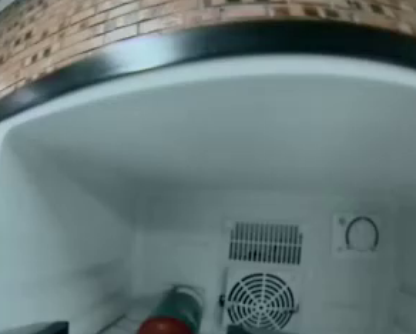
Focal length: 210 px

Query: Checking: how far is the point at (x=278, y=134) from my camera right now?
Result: 13.1 centimeters.
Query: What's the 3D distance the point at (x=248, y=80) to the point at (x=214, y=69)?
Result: 1.4 centimeters.
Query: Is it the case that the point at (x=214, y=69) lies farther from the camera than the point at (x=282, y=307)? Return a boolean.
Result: False
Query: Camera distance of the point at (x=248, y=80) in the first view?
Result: 9.0 centimeters.
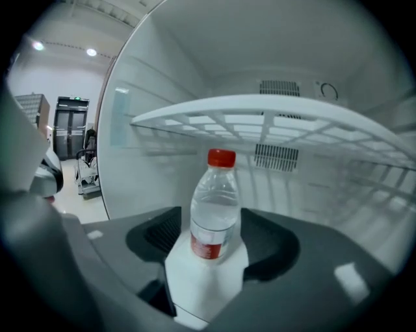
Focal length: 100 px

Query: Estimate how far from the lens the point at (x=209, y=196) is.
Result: 10.4 centimeters.
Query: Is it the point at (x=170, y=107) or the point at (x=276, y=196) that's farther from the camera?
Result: The point at (x=276, y=196).
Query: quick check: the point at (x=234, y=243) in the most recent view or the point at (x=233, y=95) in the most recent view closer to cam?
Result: The point at (x=234, y=243) in the most recent view.
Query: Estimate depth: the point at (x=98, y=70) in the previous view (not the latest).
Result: 9.8 centimeters.
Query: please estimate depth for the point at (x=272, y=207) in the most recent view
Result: 18.4 centimeters.
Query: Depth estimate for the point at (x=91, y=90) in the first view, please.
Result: 9.7 centimeters.
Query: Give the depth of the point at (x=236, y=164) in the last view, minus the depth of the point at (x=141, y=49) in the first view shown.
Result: 11.9 centimeters.
